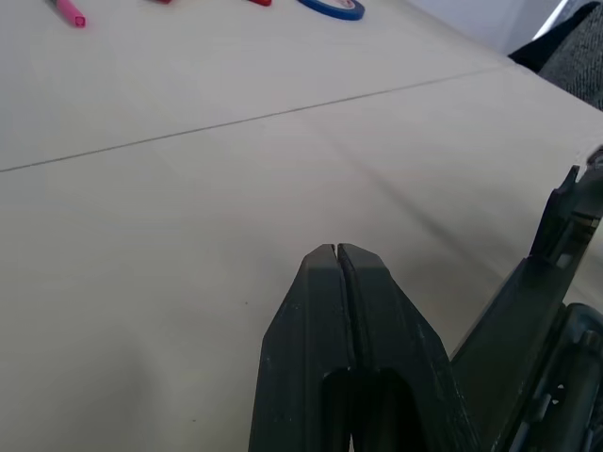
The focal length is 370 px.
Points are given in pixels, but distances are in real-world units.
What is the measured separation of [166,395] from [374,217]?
0.157 metres

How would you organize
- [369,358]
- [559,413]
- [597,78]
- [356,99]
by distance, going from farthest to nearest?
[597,78], [356,99], [559,413], [369,358]

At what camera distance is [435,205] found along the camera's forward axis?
264 mm

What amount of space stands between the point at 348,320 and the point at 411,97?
0.383 meters

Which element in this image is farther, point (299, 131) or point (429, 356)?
point (299, 131)

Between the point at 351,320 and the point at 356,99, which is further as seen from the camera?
the point at 356,99

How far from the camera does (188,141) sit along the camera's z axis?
0.239 metres

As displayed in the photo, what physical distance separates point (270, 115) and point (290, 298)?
24.3 cm

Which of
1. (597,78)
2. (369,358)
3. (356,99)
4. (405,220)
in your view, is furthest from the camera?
(597,78)

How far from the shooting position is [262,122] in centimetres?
27.7

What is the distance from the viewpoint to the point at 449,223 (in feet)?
0.828

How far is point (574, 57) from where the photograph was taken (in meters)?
0.811

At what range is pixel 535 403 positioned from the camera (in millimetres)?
165

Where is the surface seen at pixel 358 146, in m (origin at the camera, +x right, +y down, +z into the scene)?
(0.046, -0.065, 0.291)

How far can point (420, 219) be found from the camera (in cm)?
24.8

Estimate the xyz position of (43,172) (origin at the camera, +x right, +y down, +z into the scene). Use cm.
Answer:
(-13.3, -2.9, 19.0)

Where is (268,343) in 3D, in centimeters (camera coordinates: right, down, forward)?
(-0.5, 2.0, 6.4)

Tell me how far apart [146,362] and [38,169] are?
0.408ft

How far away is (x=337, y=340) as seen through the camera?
0.061 meters

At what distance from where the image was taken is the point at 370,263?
0.254 feet

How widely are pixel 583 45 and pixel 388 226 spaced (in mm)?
901

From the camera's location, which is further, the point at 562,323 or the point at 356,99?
the point at 356,99
